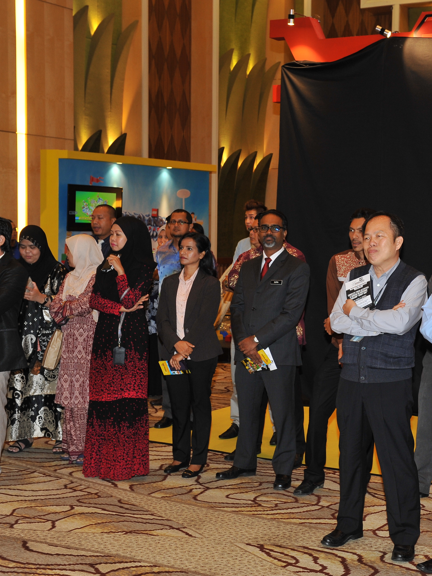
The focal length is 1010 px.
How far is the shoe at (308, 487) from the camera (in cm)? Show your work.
Edge pixels: (293, 493), (323, 480)
True span across the line of sight ≈ 20.5 cm
Span in the image = √((323 - 293)² + (493 - 480)²) = 33 px
Depth = focal length × true span / span in the image = 1010 × 20.5 / 33 = 627.4 cm
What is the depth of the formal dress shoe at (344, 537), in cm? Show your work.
Edge pixels: (320, 543), (363, 530)
True span across the line of sight ≈ 23.0 cm
Span in the image = √((363 - 320)² + (543 - 530)²) = 45 px
Depth = focal length × true span / span in the image = 1010 × 23.0 / 45 = 516.2 cm
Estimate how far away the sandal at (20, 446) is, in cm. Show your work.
Edge pixels: (6, 451), (32, 441)
True span across the line of sight ≈ 19.4 cm
Span in the image = √((32 - 6)² + (451 - 441)²) = 28 px
Depth = focal length × true span / span in the image = 1010 × 19.4 / 28 = 699.8 cm
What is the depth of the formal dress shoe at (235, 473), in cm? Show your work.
Edge pixels: (215, 475), (255, 468)
True span across the line of sight ≈ 25.9 cm
Span in the image = √((255 - 215)² + (475 - 468)²) = 41 px
Depth = focal length × true span / span in the image = 1010 × 25.9 / 41 = 638.0 cm
